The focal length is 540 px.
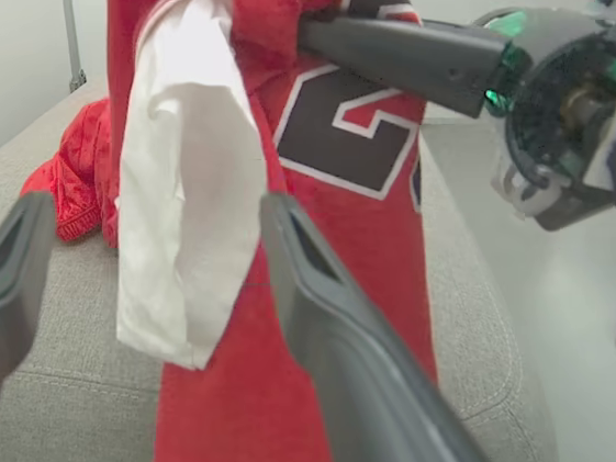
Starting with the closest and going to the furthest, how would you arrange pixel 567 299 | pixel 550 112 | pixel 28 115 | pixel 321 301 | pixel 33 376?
pixel 321 301, pixel 550 112, pixel 33 376, pixel 567 299, pixel 28 115

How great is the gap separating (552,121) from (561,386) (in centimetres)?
74.3

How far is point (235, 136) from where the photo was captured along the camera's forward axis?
0.452 feet

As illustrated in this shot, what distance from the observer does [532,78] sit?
0.157 meters

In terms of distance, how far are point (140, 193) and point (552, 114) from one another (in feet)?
0.375

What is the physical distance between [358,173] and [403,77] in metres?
0.034

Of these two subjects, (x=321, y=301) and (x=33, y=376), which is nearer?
(x=321, y=301)

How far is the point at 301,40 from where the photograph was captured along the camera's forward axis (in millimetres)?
175

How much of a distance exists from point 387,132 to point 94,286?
0.265 metres

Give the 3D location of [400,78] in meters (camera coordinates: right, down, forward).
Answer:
(0.028, -0.047, 0.173)

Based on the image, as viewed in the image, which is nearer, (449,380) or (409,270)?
(409,270)

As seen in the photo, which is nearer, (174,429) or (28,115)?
(174,429)

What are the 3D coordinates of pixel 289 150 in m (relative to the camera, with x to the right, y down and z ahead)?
(-0.006, -0.027, 0.183)

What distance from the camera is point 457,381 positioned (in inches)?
13.92

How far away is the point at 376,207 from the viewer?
0.192 metres

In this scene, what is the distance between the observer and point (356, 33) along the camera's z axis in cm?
17.0

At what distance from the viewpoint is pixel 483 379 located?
36.1 cm

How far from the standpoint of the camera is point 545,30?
0.536 feet

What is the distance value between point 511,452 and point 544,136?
0.789 ft

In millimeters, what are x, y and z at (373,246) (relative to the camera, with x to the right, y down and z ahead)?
(21, 5, 195)

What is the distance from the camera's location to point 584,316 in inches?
37.56

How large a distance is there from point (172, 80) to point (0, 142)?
1081 mm

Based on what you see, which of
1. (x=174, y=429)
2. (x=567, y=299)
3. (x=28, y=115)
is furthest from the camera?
(x=28, y=115)
